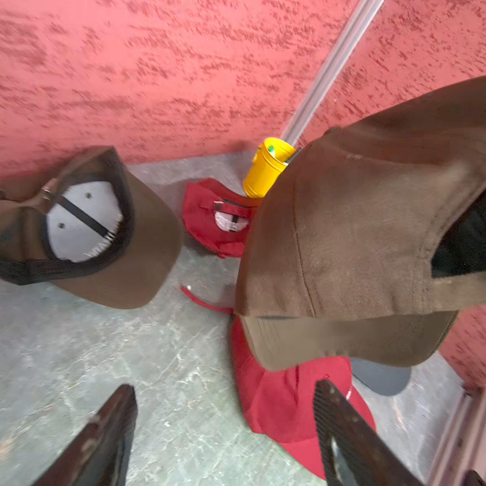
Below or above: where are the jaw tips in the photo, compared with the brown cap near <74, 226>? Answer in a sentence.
The jaw tips appear below the brown cap near <74, 226> in the photo.
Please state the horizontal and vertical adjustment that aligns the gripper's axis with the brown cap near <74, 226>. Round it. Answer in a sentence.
It's 24 centimetres to the left and 9 centimetres down.
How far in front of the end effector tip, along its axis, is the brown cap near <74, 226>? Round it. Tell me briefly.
Something like 33 centimetres.
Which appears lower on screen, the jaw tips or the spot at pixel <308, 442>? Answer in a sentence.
In the photo, the spot at pixel <308, 442> appears lower than the jaw tips.
